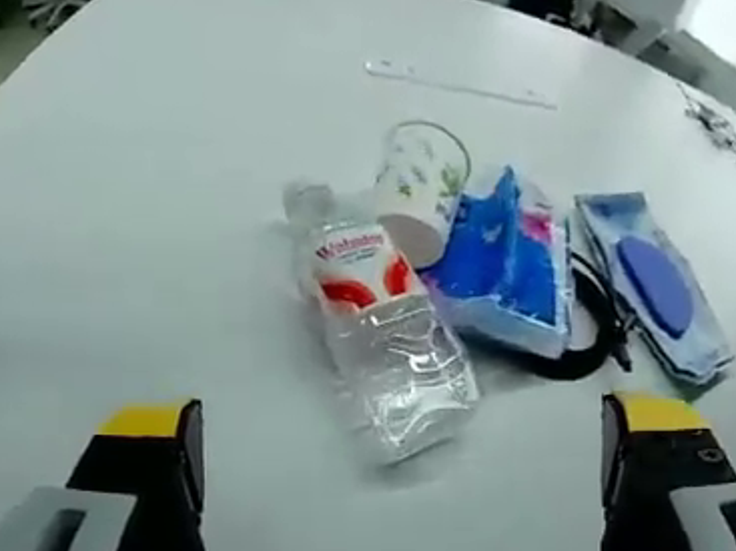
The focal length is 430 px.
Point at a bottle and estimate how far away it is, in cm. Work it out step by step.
Pixel: (390, 385)
Opposite edges: (325, 332), (422, 285)
Apparent size = √((422 − 325)² + (332 − 285)²) = 108 px
Real size ≈ 5.2 cm
Depth = focal length × real size / apparent size = 430 × 5.2 / 108 = 20.7 cm
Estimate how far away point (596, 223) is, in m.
0.369
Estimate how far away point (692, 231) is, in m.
0.454
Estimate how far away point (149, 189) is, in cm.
27.2
